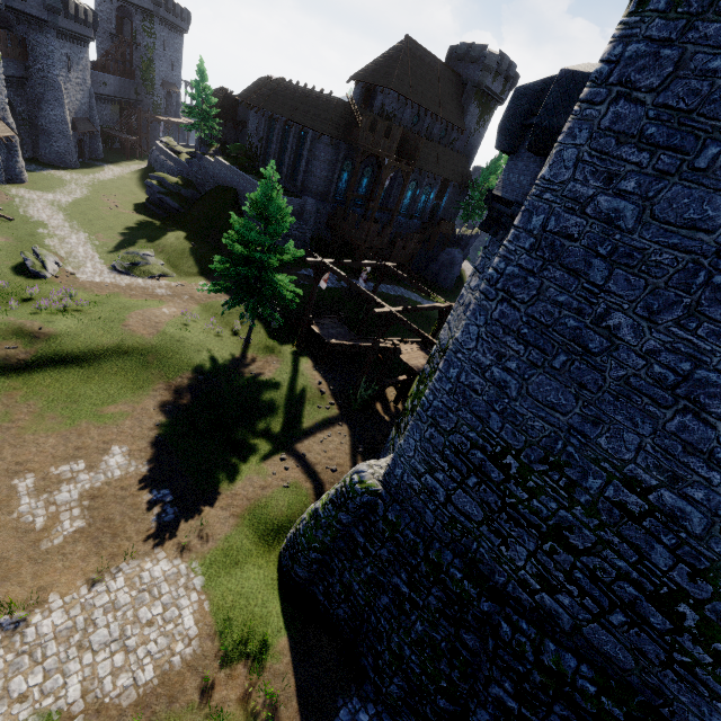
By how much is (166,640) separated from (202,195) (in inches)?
1760

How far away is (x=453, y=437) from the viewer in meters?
8.92

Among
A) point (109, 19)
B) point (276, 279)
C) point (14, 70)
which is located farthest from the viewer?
point (109, 19)

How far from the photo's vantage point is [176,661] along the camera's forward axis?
33.2ft

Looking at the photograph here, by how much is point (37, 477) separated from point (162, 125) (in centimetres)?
7359

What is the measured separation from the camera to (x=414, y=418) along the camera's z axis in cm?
991

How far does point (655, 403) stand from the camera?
5996 millimetres

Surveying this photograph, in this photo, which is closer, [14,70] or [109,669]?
[109,669]

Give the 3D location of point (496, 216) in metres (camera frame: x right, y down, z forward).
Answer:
(4.76, -5.03, 12.63)

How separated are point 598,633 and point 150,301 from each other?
2951 centimetres

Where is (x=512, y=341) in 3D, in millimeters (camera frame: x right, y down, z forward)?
(3169, -389, 7539)

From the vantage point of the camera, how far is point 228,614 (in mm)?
11438

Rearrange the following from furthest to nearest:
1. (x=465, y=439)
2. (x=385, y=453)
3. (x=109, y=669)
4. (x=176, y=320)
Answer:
1. (x=176, y=320)
2. (x=385, y=453)
3. (x=109, y=669)
4. (x=465, y=439)

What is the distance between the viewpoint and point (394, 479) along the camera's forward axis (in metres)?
10.6

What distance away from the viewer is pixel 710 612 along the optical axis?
589cm

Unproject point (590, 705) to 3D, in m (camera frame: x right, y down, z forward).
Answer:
(4.50, 6.74, 7.04)

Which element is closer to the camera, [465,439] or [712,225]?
[712,225]

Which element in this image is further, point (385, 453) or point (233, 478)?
point (385, 453)

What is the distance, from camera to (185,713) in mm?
9352

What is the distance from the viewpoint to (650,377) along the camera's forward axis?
5.99 metres

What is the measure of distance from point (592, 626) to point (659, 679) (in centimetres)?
114

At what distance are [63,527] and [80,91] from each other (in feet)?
196

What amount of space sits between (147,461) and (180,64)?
279 feet
